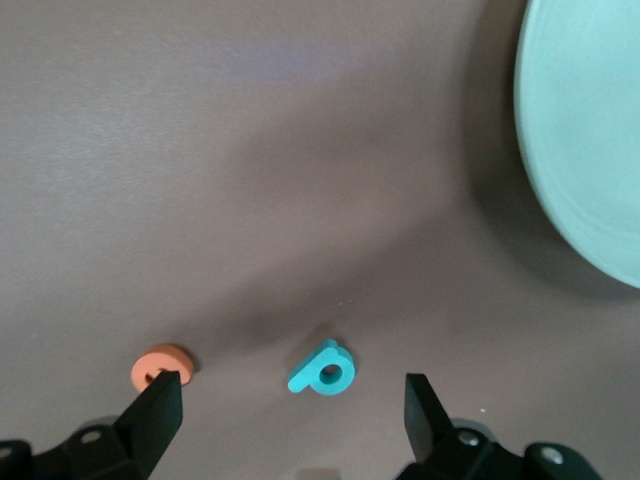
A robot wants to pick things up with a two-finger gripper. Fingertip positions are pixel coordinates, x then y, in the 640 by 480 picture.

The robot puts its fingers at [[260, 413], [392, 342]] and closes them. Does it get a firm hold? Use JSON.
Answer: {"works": true}

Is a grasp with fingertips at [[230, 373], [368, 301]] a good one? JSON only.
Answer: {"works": false, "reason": "misses"}

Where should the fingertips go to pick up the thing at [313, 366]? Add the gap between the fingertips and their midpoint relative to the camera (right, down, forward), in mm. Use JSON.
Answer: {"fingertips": [[276, 415], [370, 323]], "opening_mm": 70, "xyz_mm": [0, 66, 197]}

